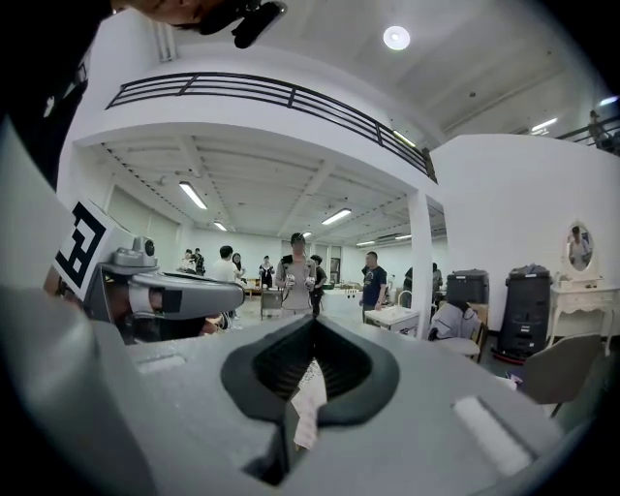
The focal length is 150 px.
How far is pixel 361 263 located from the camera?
5.594 meters

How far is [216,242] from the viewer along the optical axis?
4896mm

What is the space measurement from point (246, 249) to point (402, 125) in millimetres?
7365

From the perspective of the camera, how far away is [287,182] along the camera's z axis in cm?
248.7

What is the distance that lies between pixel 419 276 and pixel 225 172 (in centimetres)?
354.1

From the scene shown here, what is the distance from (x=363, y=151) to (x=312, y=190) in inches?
41.59

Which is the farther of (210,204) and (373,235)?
(373,235)

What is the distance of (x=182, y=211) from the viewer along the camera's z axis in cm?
381.8

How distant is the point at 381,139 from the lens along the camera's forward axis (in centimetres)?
202.8

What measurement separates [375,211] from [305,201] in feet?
6.001

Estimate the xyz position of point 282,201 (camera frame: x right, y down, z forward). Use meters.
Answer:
(-0.735, -0.984, 3.309)

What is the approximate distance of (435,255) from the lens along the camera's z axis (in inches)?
166.93

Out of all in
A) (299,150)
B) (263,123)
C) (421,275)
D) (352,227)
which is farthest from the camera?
(352,227)

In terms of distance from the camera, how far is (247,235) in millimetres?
5313

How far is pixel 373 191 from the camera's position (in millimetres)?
2623

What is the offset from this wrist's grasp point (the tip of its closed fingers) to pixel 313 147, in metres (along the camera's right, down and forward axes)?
(0.003, -1.082, 1.292)

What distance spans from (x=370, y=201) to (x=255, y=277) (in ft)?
15.162

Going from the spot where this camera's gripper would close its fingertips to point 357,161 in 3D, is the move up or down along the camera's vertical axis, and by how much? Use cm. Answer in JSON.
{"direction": "up", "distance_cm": 103.4}

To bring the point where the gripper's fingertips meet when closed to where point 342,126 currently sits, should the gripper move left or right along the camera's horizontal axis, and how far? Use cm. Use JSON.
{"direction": "right", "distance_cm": 41.8}

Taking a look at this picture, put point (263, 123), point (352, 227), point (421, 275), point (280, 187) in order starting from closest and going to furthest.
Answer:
point (263, 123) < point (421, 275) < point (280, 187) < point (352, 227)

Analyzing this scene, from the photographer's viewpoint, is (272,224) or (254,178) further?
(272,224)

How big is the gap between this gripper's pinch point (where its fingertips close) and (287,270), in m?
1.686

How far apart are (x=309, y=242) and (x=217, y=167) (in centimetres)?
386.7

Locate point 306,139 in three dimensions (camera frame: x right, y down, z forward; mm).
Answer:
(-73, -1076, 1309)

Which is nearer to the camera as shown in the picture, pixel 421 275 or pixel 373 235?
pixel 421 275

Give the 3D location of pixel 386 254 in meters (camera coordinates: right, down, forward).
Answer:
(3.064, 0.443, 5.816)

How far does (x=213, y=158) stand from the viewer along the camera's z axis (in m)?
1.751
